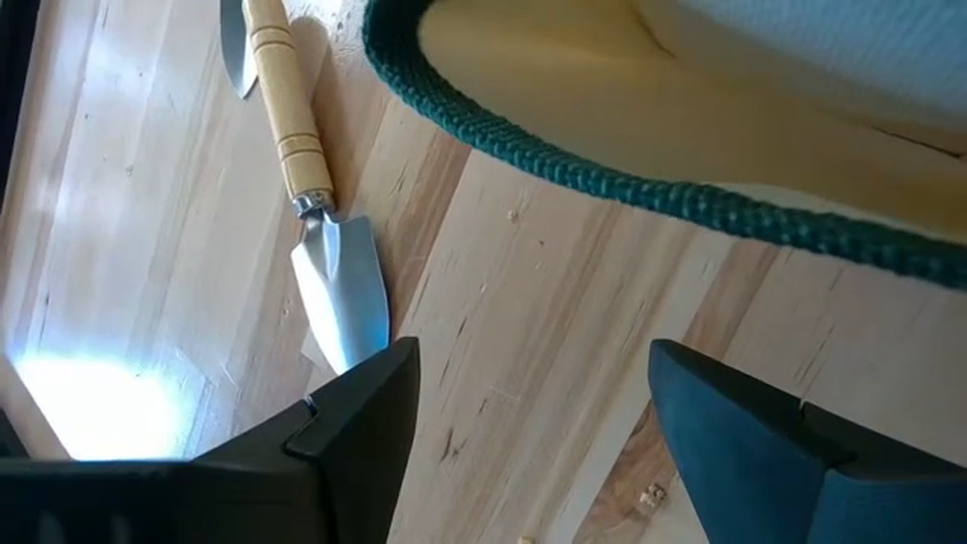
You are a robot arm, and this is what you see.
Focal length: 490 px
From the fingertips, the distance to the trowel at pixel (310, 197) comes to 12 cm.
